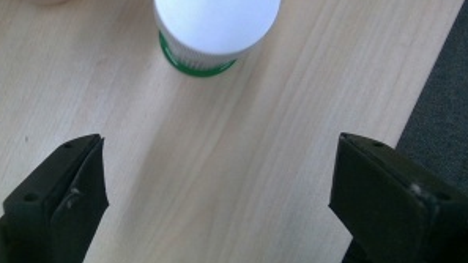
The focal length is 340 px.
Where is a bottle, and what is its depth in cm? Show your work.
Location: (215, 3)
Opposite edges: (155, 11), (278, 11)
Span in pixels = 278 - 155 = 123 px
True span ≈ 3.9 cm
Distance from the camera = focal length * true span / span in pixels = 340 * 3.9 / 123 = 10.8 cm
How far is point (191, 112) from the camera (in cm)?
16.2
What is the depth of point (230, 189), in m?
0.165
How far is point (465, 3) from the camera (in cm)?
24.5
